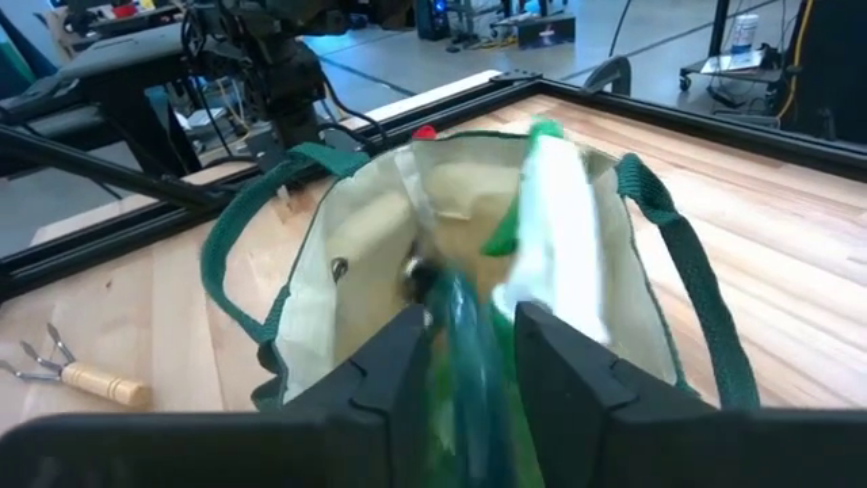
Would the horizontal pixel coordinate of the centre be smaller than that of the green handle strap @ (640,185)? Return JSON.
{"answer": "yes"}
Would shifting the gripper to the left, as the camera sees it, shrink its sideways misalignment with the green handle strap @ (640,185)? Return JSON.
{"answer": "no"}
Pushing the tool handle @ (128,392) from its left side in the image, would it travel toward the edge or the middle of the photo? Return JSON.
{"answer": "the middle"}
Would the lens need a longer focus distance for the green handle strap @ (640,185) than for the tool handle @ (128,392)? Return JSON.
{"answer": "no"}
